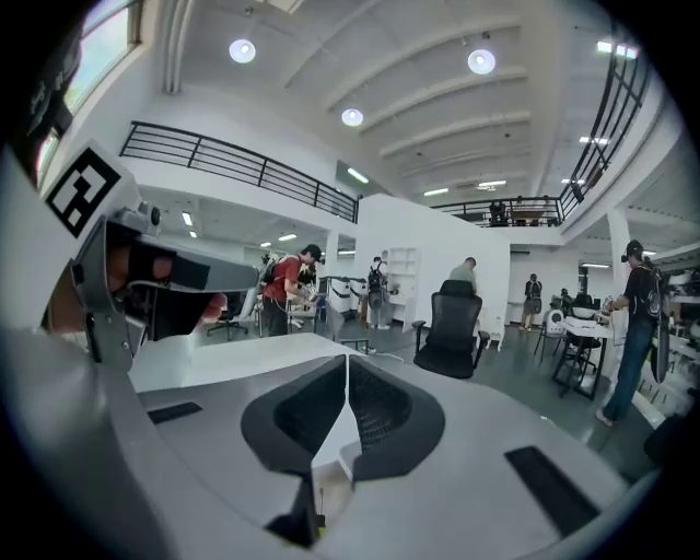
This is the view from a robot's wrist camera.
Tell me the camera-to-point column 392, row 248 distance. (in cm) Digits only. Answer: 383
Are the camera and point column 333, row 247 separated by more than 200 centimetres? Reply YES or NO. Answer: YES
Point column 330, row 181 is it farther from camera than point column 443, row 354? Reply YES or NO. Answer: YES
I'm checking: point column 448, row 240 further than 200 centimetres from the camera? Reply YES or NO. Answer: YES
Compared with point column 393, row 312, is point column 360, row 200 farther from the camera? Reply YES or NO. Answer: YES
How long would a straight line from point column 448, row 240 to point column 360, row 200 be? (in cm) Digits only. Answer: 289
